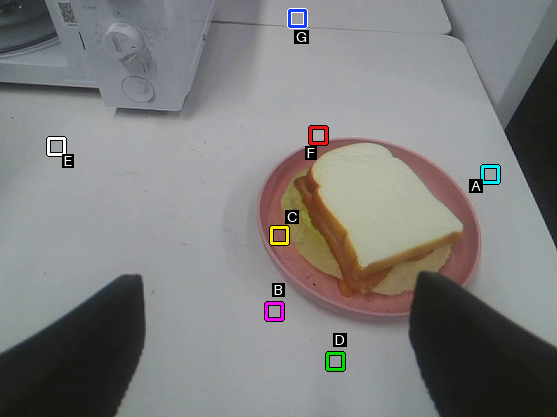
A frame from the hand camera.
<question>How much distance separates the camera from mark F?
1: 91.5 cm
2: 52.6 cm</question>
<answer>2: 52.6 cm</answer>
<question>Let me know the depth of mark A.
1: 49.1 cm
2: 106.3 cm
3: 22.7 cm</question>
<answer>1: 49.1 cm</answer>
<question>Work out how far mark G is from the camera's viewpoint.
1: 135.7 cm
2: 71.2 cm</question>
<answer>2: 71.2 cm</answer>
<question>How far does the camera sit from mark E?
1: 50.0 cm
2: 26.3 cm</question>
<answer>1: 50.0 cm</answer>
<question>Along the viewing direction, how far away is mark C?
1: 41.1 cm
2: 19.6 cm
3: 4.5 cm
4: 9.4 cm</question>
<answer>1: 41.1 cm</answer>
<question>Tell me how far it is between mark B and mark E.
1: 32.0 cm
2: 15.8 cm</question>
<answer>1: 32.0 cm</answer>
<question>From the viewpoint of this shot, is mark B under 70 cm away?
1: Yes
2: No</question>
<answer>1: Yes</answer>
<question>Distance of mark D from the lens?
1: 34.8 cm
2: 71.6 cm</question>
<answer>1: 34.8 cm</answer>
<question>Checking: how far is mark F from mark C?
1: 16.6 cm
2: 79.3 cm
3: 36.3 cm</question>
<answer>1: 16.6 cm</answer>
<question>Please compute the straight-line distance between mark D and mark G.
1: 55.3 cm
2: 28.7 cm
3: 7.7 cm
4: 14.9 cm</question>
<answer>1: 55.3 cm</answer>
